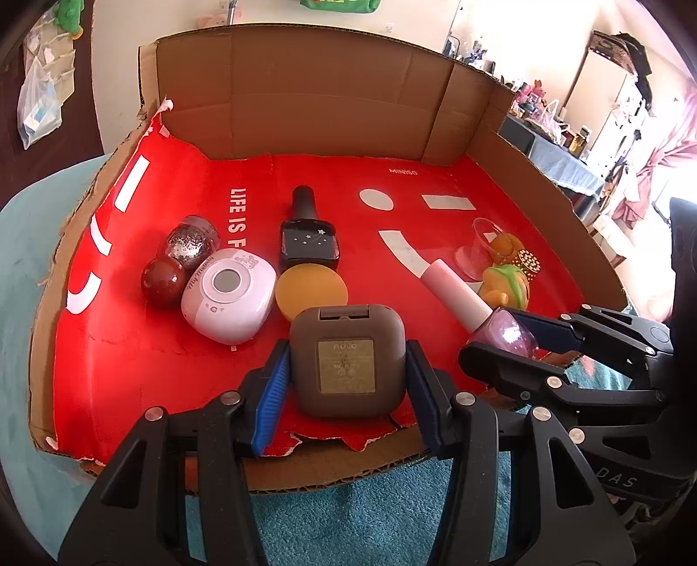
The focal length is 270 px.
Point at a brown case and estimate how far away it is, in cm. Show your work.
Position in the image: (347, 352)
Endpoints: (291, 363), (404, 359)
Span in the image = sqrt((404 - 291)**2 + (363 - 359)**2) = 113 px
Real span ~ 4.7 cm
Depth = focal length * real span / span in the image = 270 * 4.7 / 113 = 11.2 cm
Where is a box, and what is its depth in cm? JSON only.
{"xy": [257, 89], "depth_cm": 18.6}
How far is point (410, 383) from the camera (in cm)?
10.0
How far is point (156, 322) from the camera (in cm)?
11.5
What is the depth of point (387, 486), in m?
0.10
